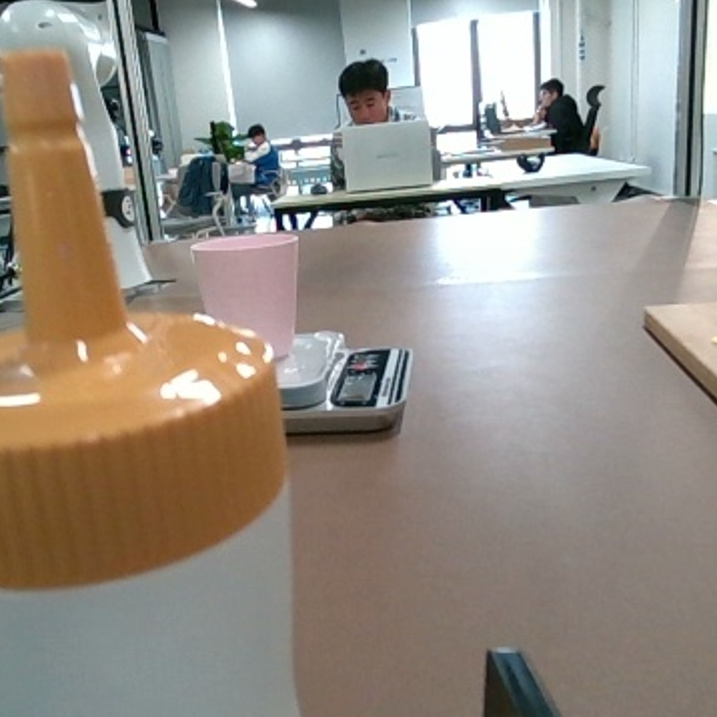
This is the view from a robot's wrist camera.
The Euclidean distance from the gripper fingertips to the bottle located at (91, 457) is 9.6cm.
The TCP must translate sideways to align with the pink cup located at (245, 273), by 3.3cm to the left.
Depth-wise, along the approach, the pink cup located at (245, 273) lies in front of the fingers by 37.3cm.
